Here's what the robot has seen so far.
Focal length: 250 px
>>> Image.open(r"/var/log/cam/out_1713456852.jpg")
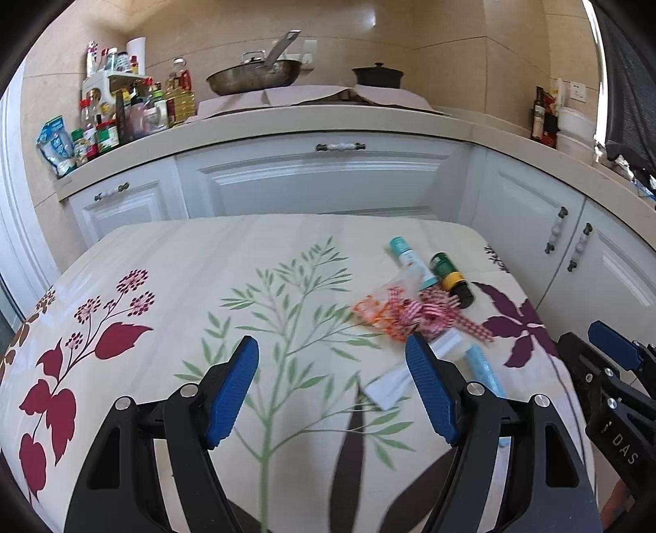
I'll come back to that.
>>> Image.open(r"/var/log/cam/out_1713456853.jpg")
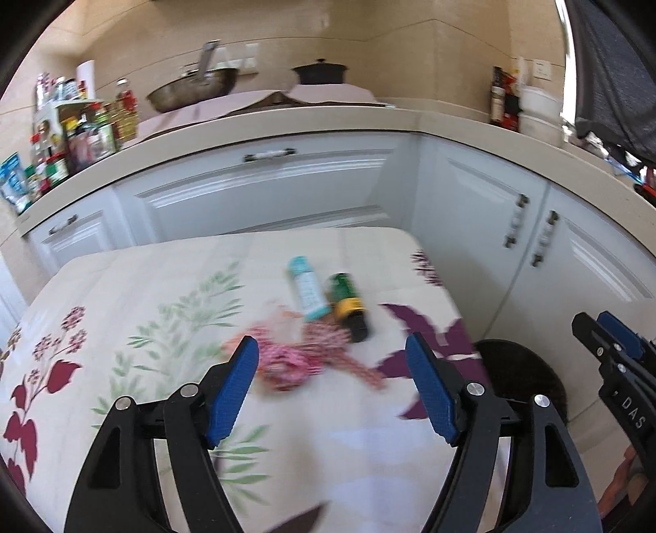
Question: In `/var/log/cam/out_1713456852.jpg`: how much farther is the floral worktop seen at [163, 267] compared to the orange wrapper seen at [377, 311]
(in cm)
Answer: 8.2

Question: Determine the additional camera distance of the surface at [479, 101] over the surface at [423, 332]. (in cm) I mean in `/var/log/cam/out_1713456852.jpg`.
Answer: 41.4

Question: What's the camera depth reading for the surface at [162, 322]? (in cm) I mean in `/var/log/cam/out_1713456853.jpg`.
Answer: 22.3

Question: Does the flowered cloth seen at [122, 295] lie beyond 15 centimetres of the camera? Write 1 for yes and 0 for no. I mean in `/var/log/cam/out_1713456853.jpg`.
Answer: 1

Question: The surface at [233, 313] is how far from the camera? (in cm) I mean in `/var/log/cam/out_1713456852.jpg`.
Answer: 22.6

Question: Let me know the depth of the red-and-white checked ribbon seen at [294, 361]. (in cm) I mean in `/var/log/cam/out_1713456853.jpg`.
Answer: 16.1

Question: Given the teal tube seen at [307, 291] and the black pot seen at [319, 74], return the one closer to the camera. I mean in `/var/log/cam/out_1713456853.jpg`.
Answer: teal tube

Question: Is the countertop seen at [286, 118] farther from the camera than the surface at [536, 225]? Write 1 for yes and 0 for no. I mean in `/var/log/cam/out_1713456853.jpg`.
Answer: 1

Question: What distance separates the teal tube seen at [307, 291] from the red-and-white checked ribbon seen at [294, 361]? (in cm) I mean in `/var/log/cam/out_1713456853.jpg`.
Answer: 9.5

